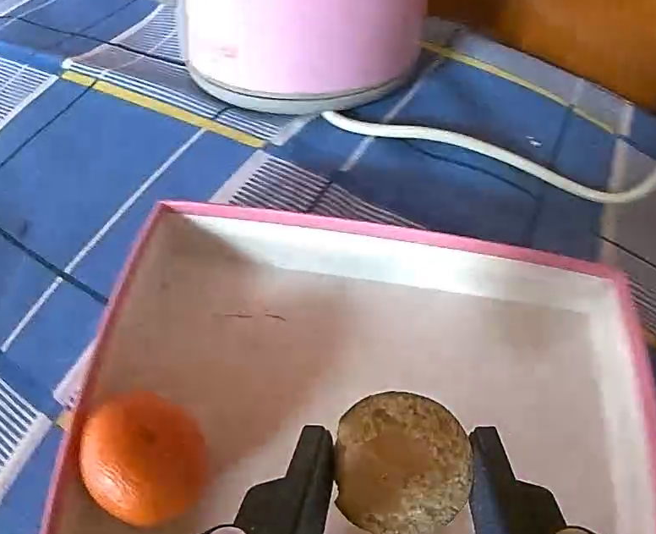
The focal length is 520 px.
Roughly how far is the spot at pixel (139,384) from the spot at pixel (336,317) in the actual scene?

Close to 7.7 cm.

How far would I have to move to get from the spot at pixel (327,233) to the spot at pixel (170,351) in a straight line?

About 7.2 cm apart.

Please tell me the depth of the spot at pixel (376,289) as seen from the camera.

Its depth is about 20.5 cm.

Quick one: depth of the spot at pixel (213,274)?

That's 20.2 cm.

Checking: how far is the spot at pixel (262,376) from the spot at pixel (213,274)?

Looks like 4.7 cm.

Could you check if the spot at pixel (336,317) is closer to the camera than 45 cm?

yes

